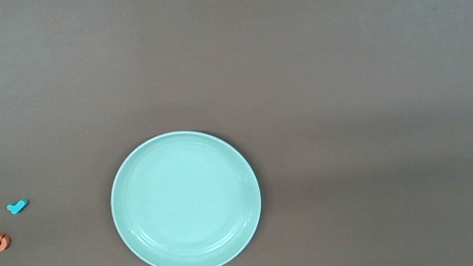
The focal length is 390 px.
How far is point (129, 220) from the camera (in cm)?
53.5
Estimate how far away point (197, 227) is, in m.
0.543
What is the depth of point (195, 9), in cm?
48.7
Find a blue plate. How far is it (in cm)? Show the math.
Position in the image: (185, 196)
Opposite edges: (111, 202), (260, 202)
Span in the image = 260 - 111 = 149 px
True span ≈ 19.7 cm
Depth = focal length * true span / span in the image = 390 * 19.7 / 149 = 51.6 cm
